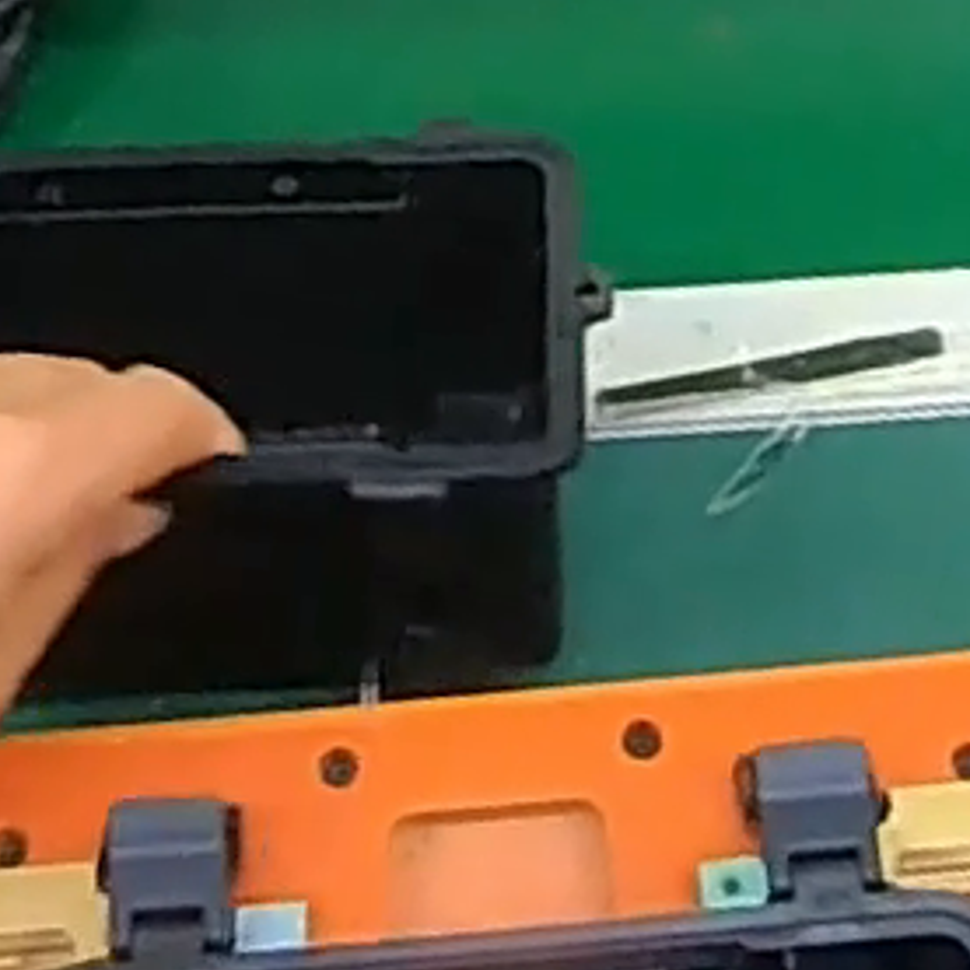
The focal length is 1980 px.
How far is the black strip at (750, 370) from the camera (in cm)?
50.8
